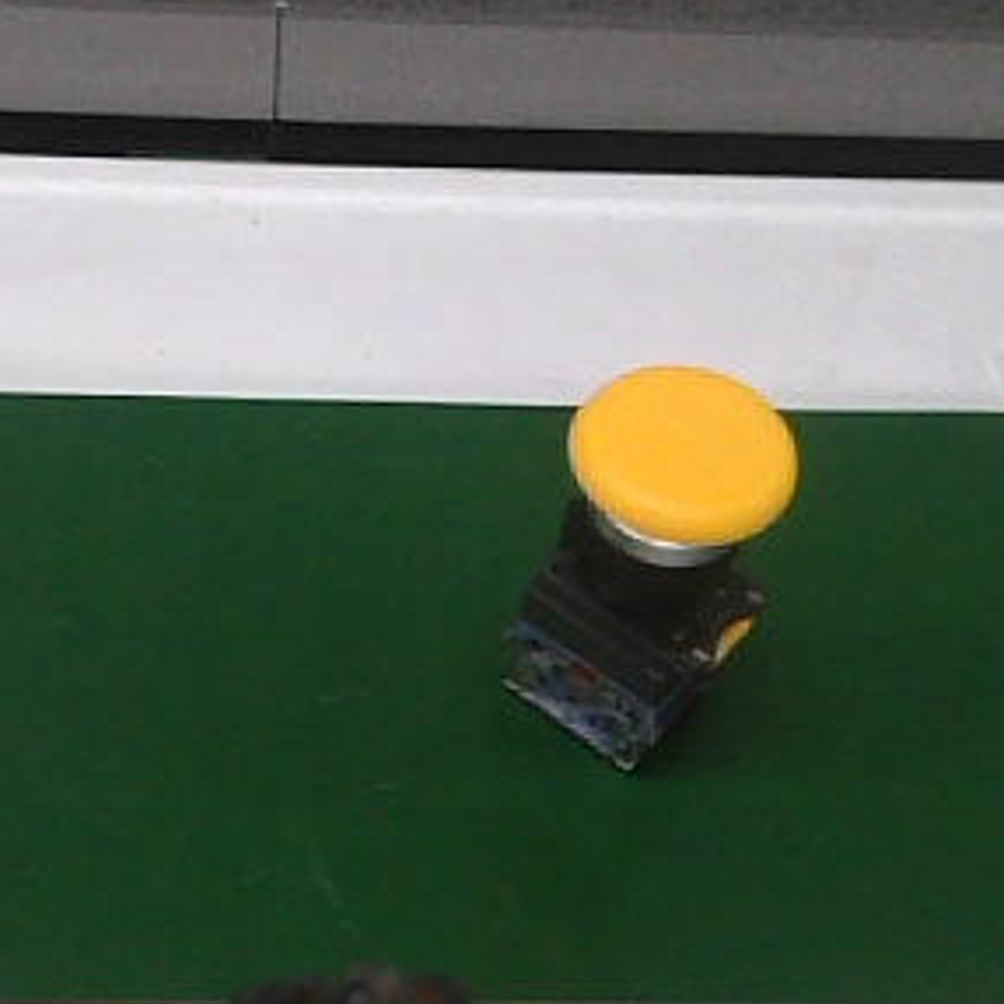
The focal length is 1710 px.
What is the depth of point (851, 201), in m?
0.54
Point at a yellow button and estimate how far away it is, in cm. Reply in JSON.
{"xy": [687, 456], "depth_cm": 28.2}
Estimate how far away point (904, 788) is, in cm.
33.9
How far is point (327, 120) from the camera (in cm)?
53.3
